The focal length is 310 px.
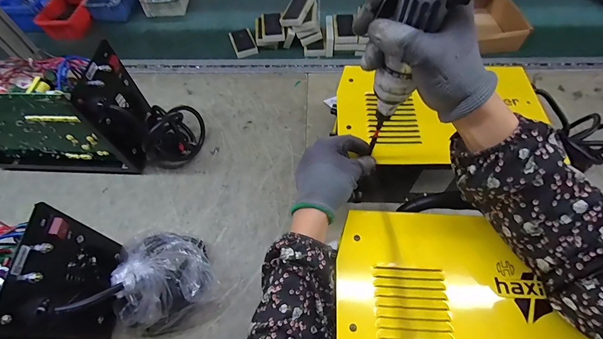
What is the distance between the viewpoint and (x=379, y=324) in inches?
12.80

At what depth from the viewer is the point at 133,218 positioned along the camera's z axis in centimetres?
54.0

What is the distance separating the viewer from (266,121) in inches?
25.01

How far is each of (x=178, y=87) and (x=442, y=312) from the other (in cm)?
65.3

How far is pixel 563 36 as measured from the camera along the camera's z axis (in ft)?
2.652

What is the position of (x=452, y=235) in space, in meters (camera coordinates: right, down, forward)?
(0.186, 0.082, 0.382)

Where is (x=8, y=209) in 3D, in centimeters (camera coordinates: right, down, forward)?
(-52.8, 7.3, 54.9)

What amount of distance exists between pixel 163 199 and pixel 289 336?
0.365 m

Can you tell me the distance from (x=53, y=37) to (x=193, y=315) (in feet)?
2.644

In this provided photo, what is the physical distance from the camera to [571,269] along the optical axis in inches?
11.36

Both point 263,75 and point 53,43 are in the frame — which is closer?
point 263,75

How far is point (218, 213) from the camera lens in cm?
53.9

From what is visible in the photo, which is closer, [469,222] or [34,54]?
[469,222]

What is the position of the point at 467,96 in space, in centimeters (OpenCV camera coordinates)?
(13.6, -6.0, 25.3)

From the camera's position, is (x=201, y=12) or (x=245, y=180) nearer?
(x=245, y=180)

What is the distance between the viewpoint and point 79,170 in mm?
583

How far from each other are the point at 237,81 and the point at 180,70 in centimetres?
15.0

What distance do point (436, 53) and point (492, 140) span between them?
10.1cm

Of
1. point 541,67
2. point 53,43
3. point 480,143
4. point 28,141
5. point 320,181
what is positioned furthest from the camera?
point 53,43

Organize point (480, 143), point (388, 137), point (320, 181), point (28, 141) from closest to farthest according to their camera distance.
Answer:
1. point (480, 143)
2. point (320, 181)
3. point (388, 137)
4. point (28, 141)

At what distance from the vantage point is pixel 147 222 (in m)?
0.530

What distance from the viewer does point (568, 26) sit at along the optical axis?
31.61 inches

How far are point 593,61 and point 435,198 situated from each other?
629 mm
